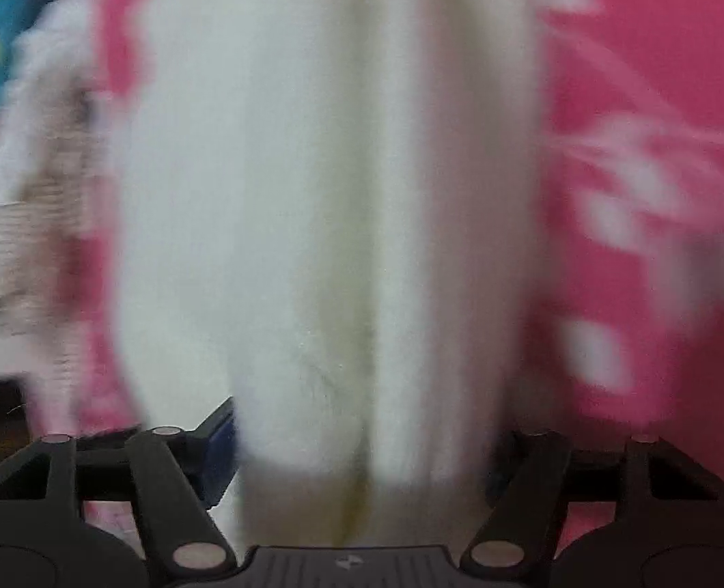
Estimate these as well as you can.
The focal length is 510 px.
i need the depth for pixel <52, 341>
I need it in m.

0.626 m.

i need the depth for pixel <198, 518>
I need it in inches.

Roughly 2.6 in.

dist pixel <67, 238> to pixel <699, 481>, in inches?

approx 26.1 in

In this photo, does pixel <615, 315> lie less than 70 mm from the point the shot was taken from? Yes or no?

No.

